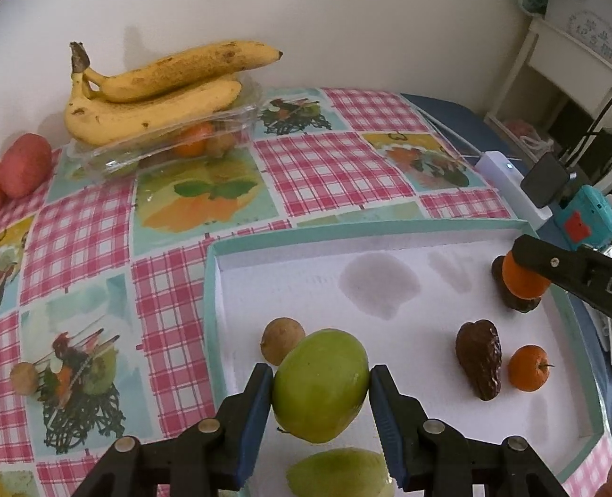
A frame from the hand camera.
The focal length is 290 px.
### how far away is the surface at column 544, row 280 from the camera in this shot
Measure in metres. Reply in plain English.
0.129 metres, roughly.

### I'd like the distance from the camera to the surface at column 253, row 300. Measure in metres. Reply in plain English.
The surface at column 253, row 300 sits about 0.183 metres away.

### Next, the distance between the surface at column 253, row 300 and the surface at column 544, row 280. Measure in metres. Reply in plain English.
Roughly 0.185 metres.

